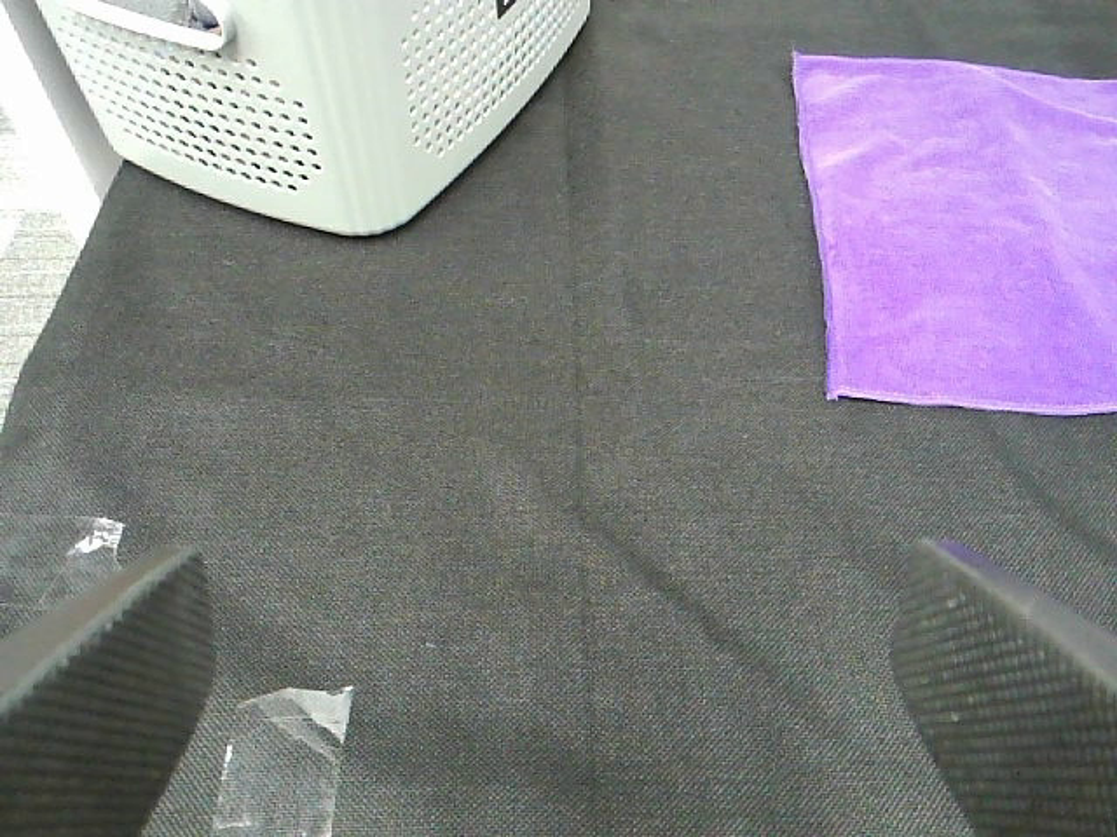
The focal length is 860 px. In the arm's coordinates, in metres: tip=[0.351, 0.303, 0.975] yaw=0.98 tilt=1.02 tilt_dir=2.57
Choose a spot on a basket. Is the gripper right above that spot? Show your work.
Basket: pixel (334, 103)
Going straight down, the gripper lands: below the image
Offset right in the image ≈ -0.110 m
Offset up in the image ≈ 0.326 m
Image right, in the arm's axes = (cos(yaw), sin(yaw)) = (cos(0.98), sin(0.98)) = (0.557, 0.830)
Image up, in the arm's axes = (-sin(yaw), cos(yaw)) = (-0.830, 0.557)
Move = offset right × image right + offset up × image up = -0.110 × (0.557, 0.830) + 0.326 × (-0.830, 0.557) = (-0.332, 0.090) m
Goal = tip + move = (0.351, 0.303) + (-0.332, 0.090) = (0.019, 0.393) m
Length of the move = √((-0.332)² + 0.090²) = 0.344 m
Lined up (within 0.02 m)? 0.344 ≥ 0.02, so no
